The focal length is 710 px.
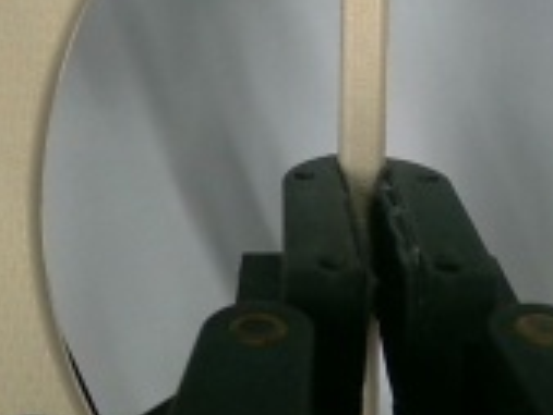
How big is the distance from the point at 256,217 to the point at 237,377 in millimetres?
114

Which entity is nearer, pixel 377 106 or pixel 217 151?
pixel 377 106

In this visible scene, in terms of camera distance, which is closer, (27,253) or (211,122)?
(27,253)

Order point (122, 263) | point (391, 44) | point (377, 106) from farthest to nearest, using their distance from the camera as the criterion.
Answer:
1. point (122, 263)
2. point (391, 44)
3. point (377, 106)

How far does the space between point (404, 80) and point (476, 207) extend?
34 millimetres

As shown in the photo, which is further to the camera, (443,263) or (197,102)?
(197,102)

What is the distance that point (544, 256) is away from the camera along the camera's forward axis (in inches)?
6.33

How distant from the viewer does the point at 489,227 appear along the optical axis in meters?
0.16

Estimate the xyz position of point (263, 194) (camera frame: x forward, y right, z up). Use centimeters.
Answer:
(17.3, -0.3, 0.3)

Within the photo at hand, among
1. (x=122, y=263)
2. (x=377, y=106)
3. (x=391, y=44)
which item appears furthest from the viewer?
(x=122, y=263)

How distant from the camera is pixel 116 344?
0.19 metres

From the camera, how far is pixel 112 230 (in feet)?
0.60

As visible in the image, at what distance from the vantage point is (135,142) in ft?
0.58

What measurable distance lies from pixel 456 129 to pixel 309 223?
0.09m

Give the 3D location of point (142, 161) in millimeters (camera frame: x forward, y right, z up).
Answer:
(179, -33, 12)

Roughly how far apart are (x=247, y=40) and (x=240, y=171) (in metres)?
0.03

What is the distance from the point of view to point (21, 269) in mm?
96

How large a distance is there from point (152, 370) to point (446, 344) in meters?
0.13

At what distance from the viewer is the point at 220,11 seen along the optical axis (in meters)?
0.17

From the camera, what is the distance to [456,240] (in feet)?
0.25

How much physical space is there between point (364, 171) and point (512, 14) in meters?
0.08

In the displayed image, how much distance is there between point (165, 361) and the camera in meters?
0.19

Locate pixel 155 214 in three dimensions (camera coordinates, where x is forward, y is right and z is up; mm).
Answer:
(180, -30, -1)
